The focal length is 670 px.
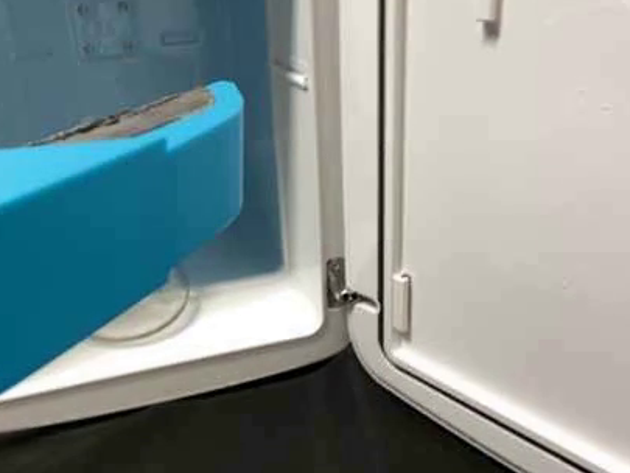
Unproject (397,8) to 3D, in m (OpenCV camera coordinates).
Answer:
(0.040, -0.111, 0.327)

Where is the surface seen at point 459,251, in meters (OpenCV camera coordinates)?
(0.072, 0.007, 0.349)

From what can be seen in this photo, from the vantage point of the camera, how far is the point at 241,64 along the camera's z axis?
1.624 ft

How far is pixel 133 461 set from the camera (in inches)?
15.11

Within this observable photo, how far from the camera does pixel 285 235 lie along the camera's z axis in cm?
48.7

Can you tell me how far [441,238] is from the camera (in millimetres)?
356

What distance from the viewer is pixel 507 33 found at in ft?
0.963

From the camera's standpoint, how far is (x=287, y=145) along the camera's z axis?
43.9 centimetres

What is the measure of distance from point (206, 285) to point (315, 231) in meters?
0.120

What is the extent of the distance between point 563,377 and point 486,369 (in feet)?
0.141

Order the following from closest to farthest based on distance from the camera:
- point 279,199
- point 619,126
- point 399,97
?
1. point 619,126
2. point 399,97
3. point 279,199

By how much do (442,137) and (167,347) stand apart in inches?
8.64

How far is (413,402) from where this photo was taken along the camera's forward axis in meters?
0.407

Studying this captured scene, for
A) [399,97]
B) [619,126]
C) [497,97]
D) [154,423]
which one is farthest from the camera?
[154,423]

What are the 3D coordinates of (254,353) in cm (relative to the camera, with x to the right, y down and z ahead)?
(-3.9, 7.4, 43.3)

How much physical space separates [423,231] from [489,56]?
0.099m

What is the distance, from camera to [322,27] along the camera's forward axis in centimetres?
36.2

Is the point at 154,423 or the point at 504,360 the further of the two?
the point at 154,423

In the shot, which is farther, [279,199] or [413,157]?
[279,199]

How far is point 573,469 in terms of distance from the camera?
0.336 metres

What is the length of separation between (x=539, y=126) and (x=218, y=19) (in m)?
0.310

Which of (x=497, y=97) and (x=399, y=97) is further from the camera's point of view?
(x=399, y=97)
